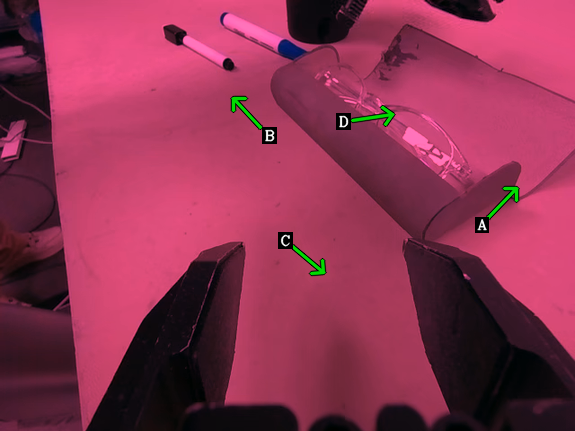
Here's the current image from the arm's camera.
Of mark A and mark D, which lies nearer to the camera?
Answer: mark A
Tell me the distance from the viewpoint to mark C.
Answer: 137 millimetres
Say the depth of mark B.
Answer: 219 millimetres
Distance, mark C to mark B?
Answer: 134 millimetres
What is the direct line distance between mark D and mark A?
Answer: 77 millimetres
